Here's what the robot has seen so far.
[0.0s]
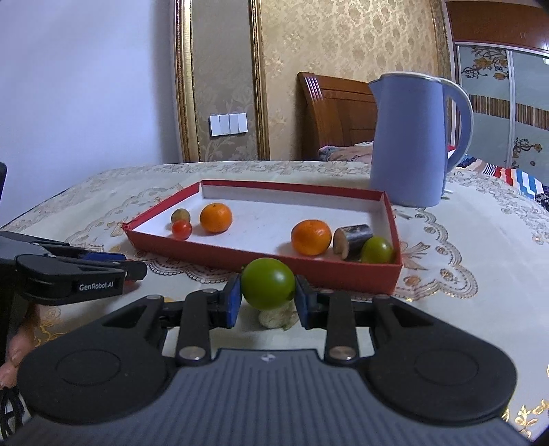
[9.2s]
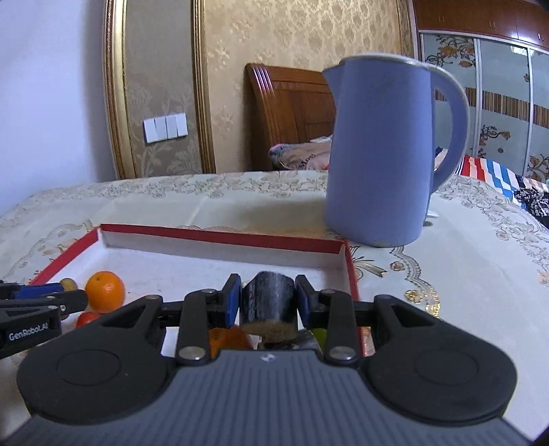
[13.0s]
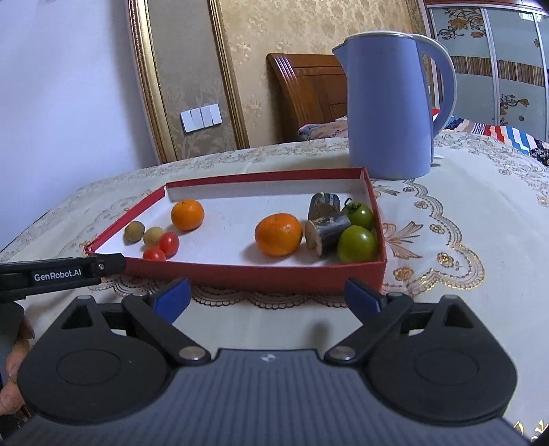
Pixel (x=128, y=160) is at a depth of 0.948 meters.
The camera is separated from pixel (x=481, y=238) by 0.192 meters.
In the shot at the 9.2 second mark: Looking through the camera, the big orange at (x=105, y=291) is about 0.190 meters away.
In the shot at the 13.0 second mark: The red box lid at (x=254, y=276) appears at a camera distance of 0.187 meters.
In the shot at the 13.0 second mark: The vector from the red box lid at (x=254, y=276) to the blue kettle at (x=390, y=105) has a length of 0.306 meters.
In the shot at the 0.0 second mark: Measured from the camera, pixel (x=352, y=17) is 1.227 meters away.
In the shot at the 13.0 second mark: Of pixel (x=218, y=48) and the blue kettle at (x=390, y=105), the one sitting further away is pixel (x=218, y=48).
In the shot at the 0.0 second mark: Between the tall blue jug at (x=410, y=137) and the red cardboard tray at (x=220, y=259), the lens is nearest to the red cardboard tray.
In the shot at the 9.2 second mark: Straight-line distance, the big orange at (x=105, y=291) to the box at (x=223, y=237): 0.134 meters.
